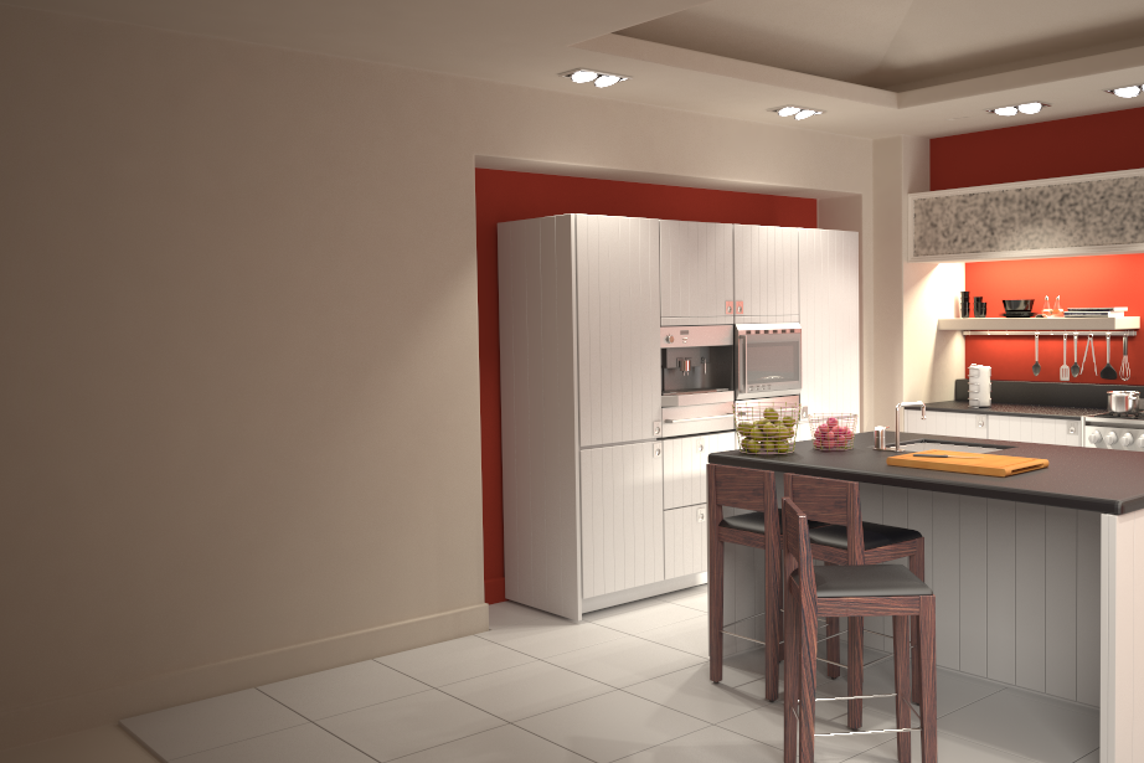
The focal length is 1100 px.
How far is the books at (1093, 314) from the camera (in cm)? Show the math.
Edge pixels: (1063, 313), (1123, 313)
Real size ≈ 41.8 cm
Apparent size = 1123 - 1063 = 60 px
Distance = focal length · real size / apparent size = 1100 · 41.8 / 60 = 766.3 cm
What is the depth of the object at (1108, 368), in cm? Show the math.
Edge pixels: (1106, 335), (1113, 379)
Real size ≈ 32.1 cm
Apparent size = √((1113 - 1106)² + (379 - 335)²) = 45 px
Distance = focal length · real size / apparent size = 1100 · 32.1 / 45 = 784.7 cm
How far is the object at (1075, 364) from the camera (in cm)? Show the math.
Edge pixels: (1076, 335), (1076, 377)
Real size ≈ 30.5 cm
Apparent size = 377 - 335 = 42 px
Distance = focal length · real size / apparent size = 1100 · 30.5 / 42 = 798.8 cm
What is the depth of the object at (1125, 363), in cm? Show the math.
Edge pixels: (1127, 335), (1121, 381)
Real size ≈ 32.3 cm
Apparent size = √((1127 - 1121)² + (381 - 335)²) = 46 px
Distance = focal length · real size / apparent size = 1100 · 32.3 / 46 = 772.4 cm
